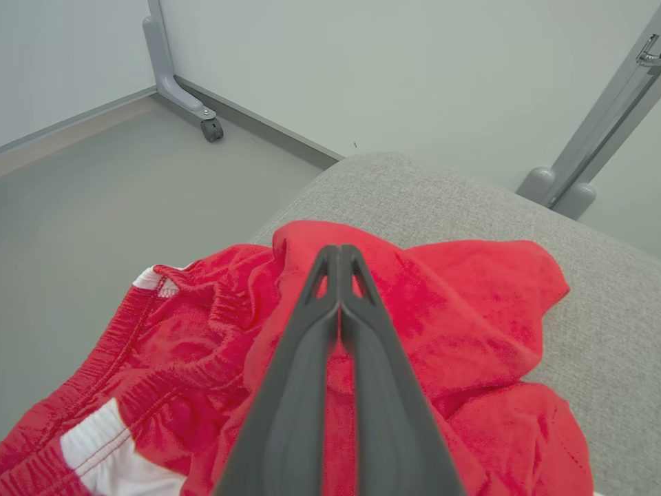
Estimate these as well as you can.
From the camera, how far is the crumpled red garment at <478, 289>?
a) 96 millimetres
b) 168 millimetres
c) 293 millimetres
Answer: b
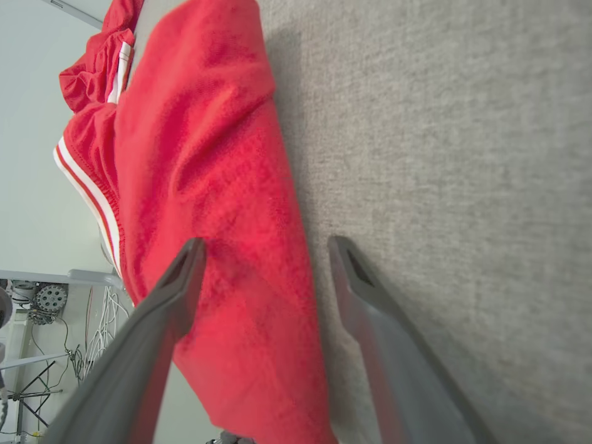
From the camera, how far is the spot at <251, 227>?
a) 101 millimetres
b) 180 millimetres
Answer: a
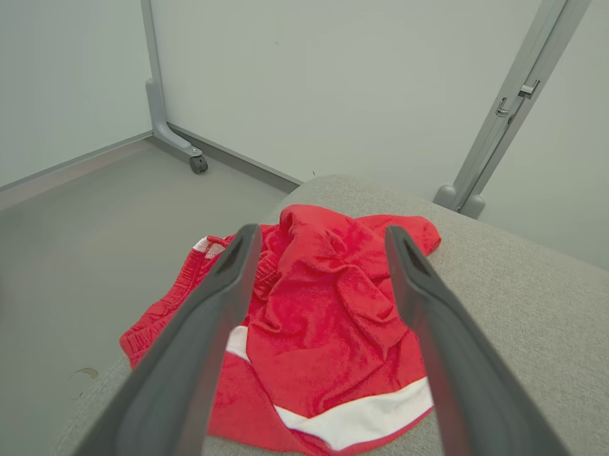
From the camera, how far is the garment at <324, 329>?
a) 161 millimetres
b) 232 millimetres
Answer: b
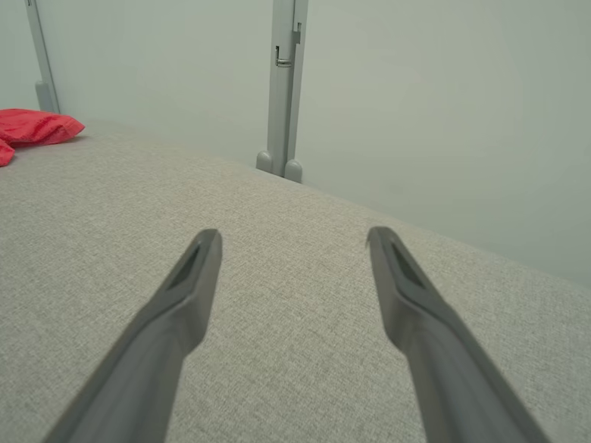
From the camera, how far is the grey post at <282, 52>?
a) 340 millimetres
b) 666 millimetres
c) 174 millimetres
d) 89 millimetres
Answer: b
